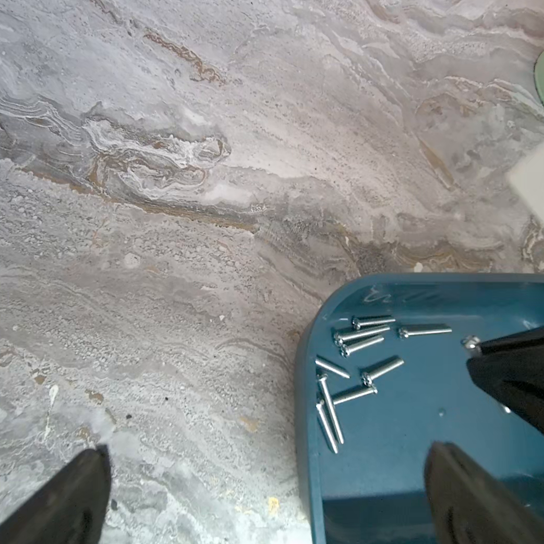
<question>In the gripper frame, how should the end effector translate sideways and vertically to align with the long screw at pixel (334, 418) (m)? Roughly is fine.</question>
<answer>Right by 0.04 m, down by 0.11 m.</answer>
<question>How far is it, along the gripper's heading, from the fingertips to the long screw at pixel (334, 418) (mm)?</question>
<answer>101 mm.</answer>
